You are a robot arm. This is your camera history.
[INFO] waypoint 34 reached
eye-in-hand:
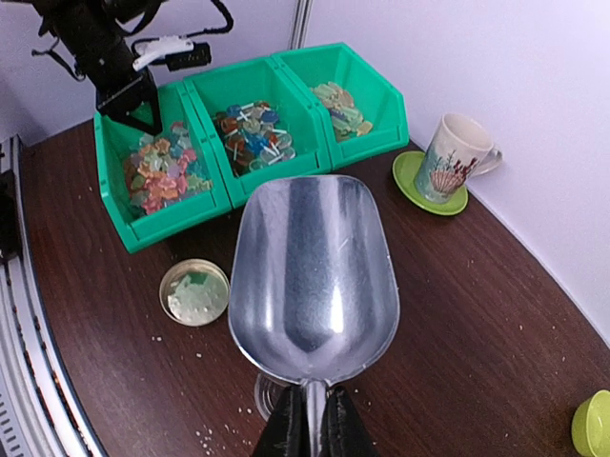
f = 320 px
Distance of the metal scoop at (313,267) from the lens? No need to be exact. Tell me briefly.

13 cm.

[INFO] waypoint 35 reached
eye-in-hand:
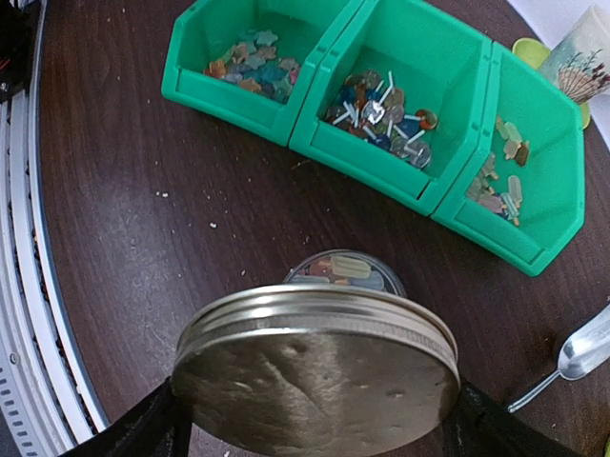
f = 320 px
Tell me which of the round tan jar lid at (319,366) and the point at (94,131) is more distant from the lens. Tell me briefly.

That's the point at (94,131).

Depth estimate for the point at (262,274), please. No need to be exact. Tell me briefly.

Close to 25 cm.

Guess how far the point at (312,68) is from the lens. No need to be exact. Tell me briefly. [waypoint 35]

20 cm from the camera.

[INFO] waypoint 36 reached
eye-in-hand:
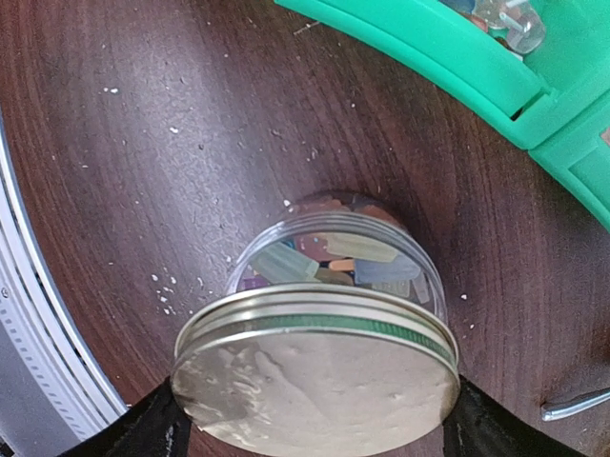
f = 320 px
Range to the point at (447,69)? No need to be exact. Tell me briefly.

It's 10 cm away.

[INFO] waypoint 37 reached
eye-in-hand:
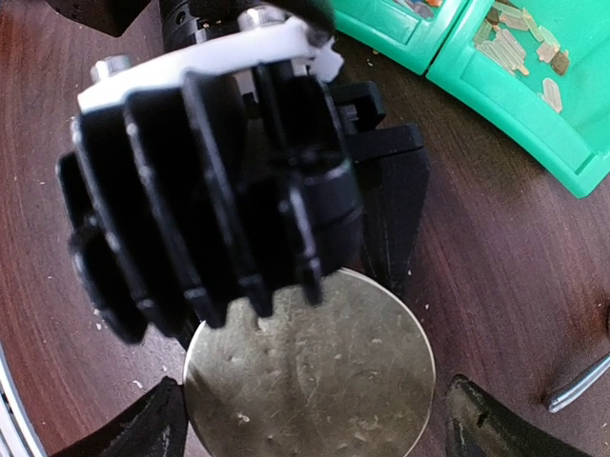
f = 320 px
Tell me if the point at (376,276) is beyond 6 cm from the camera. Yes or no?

yes

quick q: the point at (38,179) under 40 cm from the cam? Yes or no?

yes

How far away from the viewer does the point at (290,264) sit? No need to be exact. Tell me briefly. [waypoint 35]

Looks like 25 cm.

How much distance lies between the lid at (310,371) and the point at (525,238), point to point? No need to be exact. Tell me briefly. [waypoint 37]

Straight line: 16 cm.

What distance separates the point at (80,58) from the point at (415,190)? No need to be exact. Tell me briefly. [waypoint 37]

About 26 cm, straight-line.

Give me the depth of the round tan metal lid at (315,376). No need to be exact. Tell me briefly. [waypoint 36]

7 cm, roughly.

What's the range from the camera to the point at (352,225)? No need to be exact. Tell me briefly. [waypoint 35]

The depth is 26 cm.

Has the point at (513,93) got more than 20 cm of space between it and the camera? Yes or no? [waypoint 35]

yes

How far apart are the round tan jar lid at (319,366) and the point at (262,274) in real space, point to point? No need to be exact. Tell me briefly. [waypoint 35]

About 19 cm, straight-line.

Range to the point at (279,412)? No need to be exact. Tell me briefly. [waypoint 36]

I'd say 8 cm.

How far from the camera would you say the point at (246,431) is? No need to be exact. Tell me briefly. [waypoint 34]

29 cm from the camera.

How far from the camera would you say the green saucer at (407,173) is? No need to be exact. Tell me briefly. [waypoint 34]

I'd estimate 55 cm.

